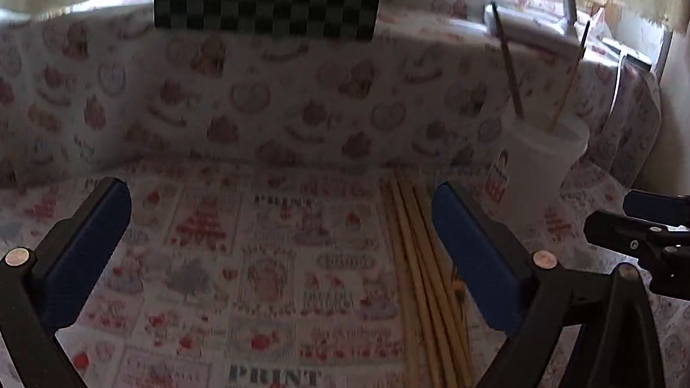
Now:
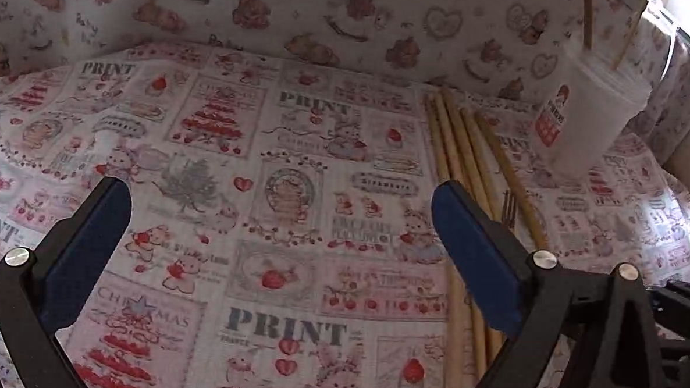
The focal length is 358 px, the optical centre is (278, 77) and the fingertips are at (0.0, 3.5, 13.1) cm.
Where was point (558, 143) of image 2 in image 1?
[505, 199]
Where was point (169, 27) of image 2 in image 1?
[156, 146]
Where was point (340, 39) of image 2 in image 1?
[300, 143]
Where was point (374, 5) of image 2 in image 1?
[326, 111]
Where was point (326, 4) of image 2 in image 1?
[284, 117]
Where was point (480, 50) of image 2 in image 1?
[426, 131]
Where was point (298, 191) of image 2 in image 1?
[274, 274]
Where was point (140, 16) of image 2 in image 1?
[130, 138]
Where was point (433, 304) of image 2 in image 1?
[391, 349]
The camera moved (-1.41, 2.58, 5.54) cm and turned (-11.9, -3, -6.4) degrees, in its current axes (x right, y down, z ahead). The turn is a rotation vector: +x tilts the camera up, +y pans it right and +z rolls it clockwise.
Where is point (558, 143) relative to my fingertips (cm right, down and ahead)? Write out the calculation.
In image 1: (505, 199)
Lens distortion: too large to triangulate
Depth ≈ 22.6 cm
Right of the camera ≈ 23.2 cm
Down from the camera ≈ 5.4 cm
Offset = (right, down, depth) - fingertips = (23.2, 5.4, 22.6) - (0.0, 3.5, 13.1) = (23.2, 1.9, 9.5) cm
Between the fingers? no
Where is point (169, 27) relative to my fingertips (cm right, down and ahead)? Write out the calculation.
In image 1: (156, 146)
Lens distortion: too large to triangulate
Depth ≈ 28.7 cm
Right of the camera ≈ -9.1 cm
Down from the camera ≈ -4.2 cm
Offset = (right, down, depth) - fingertips = (-9.1, -4.2, 28.7) - (0.0, 3.5, 13.1) = (-9.1, -7.7, 15.6) cm
Between the fingers? no
